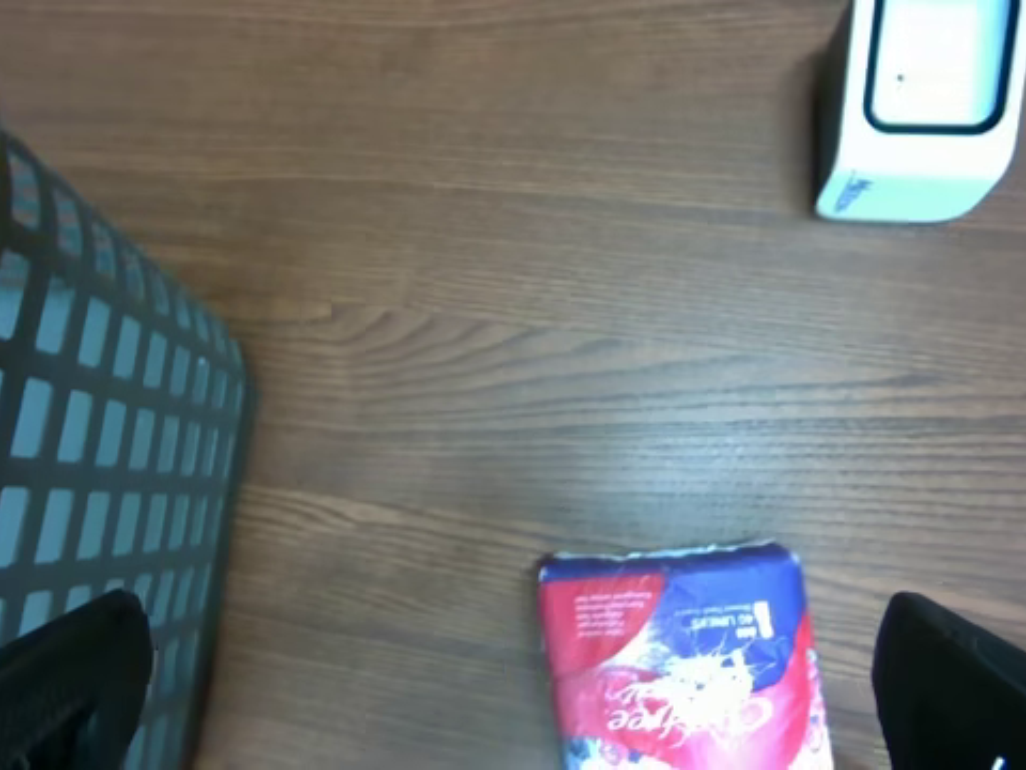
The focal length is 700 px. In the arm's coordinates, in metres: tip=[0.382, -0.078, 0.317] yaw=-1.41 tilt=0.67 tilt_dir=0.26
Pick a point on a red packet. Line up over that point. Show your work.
Red packet: at (680, 651)
Going straight down, the gripper lands at: (540, 556)
Offset right in the image ≈ 0.070 m
Offset up in the image ≈ -0.044 m
Image right, in the arm's axes = (cos(yaw), sin(yaw)) = (cos(-1.41), sin(-1.41)) = (0.160, -0.987)
Image up, in the arm's axes = (-sin(yaw), cos(yaw)) = (0.987, 0.160)
Move = offset right × image right + offset up × image up = 0.070 × (0.160, -0.987) + (-0.044) × (0.987, 0.160) = (-0.032, -0.076) m
Target = tip + move = (0.382, -0.078) + (-0.032, -0.076) = (0.350, -0.154) m
Length of the move = √((-0.032)² + (-0.076)²) = 0.082 m
Lined up before the move (within 0.02 m)? 0.082 ≥ 0.02, so no
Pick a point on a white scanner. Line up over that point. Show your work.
White scanner: at (915, 97)
Going straight down, the gripper lands at: (540, 556)
Offset right in the image ≈ 0.205 m
Offset up in the image ≈ 0.245 m
Image right, in the arm's axes = (cos(yaw), sin(yaw)) = (cos(-1.41), sin(-1.41)) = (0.160, -0.987)
Image up, in the arm's axes = (-sin(yaw), cos(yaw)) = (0.987, 0.160)
Move = offset right × image right + offset up × image up = 0.205 × (0.160, -0.987) + 0.245 × (0.987, 0.160) = (0.275, -0.163) m
Target = tip + move = (0.382, -0.078) + (0.275, -0.163) = (0.657, -0.241) m
Length of the move = √(0.275² + (-0.163)²) = 0.320 m
Lined up before the move (within 0.02 m)? 0.320 ≥ 0.02, so no
